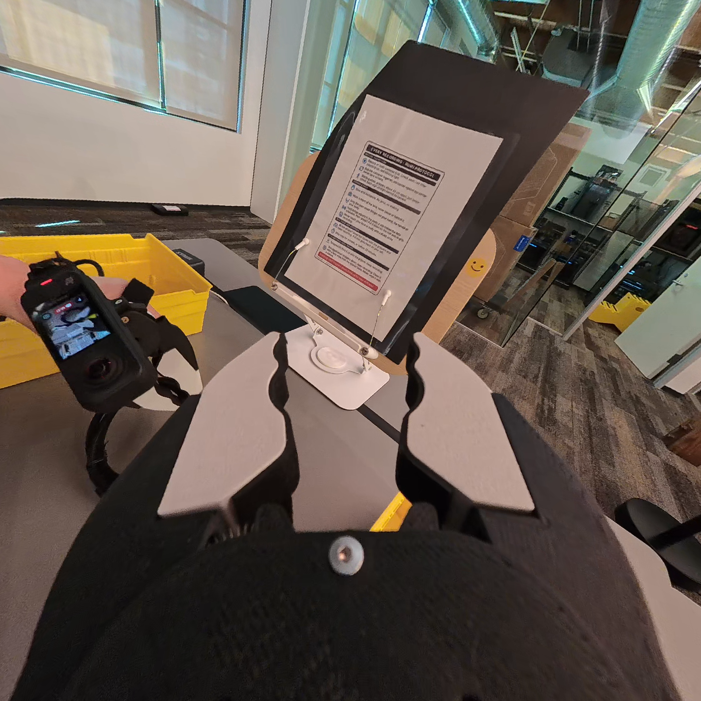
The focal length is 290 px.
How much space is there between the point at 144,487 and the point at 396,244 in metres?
0.407

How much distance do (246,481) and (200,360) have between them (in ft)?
1.604

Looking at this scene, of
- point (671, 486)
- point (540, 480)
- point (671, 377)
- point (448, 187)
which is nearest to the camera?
point (540, 480)

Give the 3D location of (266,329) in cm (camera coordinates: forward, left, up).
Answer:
(61.9, 17.7, 4.4)

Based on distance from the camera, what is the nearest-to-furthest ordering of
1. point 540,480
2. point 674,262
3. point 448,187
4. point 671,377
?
point 540,480, point 448,187, point 671,377, point 674,262

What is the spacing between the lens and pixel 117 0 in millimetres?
1936

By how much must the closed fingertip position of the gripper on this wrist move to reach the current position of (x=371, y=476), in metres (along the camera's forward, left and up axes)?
(0.285, -0.033, -0.191)

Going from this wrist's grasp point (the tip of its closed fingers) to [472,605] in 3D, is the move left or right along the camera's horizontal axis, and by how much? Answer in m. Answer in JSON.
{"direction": "right", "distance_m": 0.020}

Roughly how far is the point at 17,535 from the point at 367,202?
53.0 cm

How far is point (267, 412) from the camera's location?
85mm

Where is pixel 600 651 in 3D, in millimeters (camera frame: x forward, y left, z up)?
(41, -34, -42)

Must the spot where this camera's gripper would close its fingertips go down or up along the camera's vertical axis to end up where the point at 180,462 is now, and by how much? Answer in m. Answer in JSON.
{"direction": "down", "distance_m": 0.034}

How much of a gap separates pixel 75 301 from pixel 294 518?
30.6 cm

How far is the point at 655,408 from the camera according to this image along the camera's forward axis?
266.7cm

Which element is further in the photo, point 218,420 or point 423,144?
point 423,144

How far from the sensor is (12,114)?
182.3 centimetres

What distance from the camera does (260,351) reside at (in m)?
0.112

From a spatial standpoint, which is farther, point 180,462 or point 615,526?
point 615,526

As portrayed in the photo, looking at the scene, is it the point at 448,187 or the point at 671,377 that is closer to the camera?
the point at 448,187

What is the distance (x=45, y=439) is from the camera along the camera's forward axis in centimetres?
33.6

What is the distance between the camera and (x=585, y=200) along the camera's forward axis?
4871 millimetres

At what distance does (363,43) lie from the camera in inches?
140.93

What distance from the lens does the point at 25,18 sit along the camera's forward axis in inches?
67.18

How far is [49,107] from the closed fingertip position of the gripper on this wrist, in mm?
3081

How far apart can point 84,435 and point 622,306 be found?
588.7cm

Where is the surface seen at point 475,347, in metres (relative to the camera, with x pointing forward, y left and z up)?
(2.528, -1.078, 0.027)

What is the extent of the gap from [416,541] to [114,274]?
2.303 feet
